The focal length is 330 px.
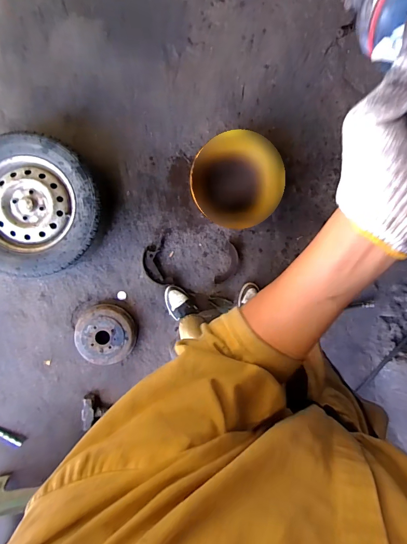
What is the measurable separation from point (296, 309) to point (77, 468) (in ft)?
0.667

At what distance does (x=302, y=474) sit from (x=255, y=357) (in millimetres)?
100

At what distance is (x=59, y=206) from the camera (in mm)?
1279

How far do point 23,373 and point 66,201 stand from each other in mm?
771

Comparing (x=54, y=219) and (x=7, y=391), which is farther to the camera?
(x=7, y=391)

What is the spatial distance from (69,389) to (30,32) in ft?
5.065

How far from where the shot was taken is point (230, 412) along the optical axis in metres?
0.272

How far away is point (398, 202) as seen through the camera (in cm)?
21.1

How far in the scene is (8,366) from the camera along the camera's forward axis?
1.431 meters

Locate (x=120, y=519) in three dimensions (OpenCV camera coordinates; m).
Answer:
(-0.047, 0.140, 0.185)

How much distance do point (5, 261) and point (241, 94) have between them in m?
1.197

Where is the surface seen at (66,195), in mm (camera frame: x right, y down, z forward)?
(-537, -299, 1286)

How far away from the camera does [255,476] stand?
22.7 centimetres

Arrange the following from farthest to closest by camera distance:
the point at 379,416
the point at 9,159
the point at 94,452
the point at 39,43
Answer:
the point at 39,43 → the point at 9,159 → the point at 379,416 → the point at 94,452

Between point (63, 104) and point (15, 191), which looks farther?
point (63, 104)

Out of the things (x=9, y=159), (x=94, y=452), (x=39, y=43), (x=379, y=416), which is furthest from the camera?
(x=39, y=43)

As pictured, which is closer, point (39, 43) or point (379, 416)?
point (379, 416)

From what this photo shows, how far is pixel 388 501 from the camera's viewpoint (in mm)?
242

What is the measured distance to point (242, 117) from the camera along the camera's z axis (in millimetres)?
1447

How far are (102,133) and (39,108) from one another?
10.73 inches

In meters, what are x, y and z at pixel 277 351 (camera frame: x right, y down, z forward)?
(0.071, 0.076, 0.311)

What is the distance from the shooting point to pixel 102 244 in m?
1.435

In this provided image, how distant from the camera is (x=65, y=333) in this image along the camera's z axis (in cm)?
144.2
